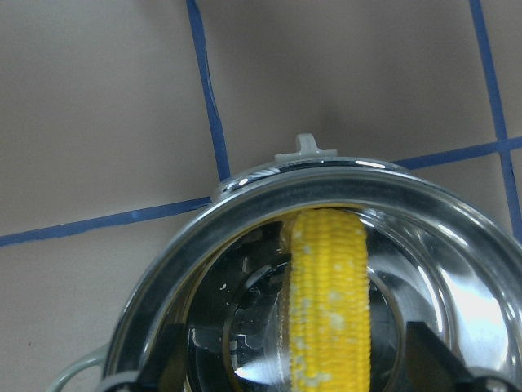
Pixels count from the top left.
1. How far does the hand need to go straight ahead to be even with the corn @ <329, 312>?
Something like 7.3 cm.
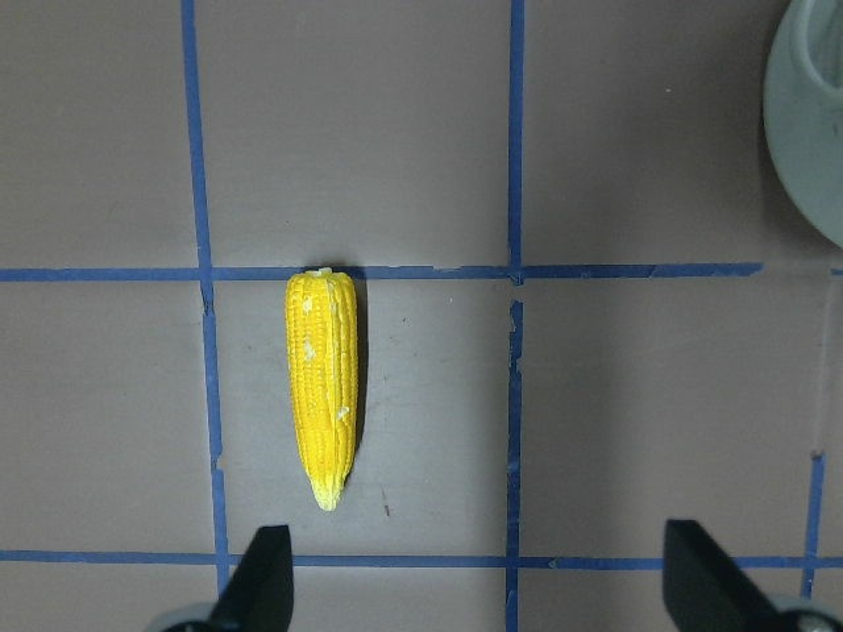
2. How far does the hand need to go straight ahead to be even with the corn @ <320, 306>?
Something like 27.2 cm.
